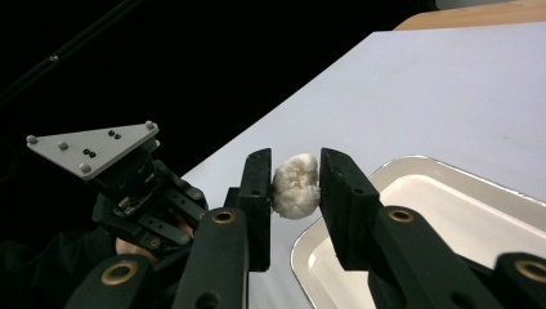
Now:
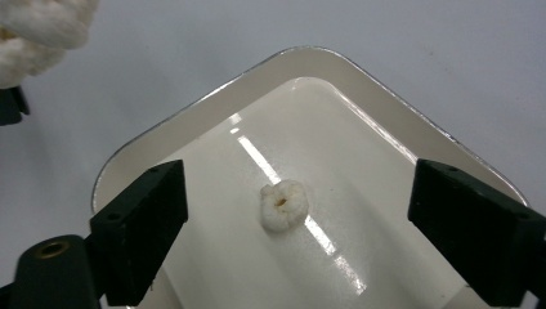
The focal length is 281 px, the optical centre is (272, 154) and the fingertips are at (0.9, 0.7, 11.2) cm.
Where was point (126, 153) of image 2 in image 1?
[305, 235]
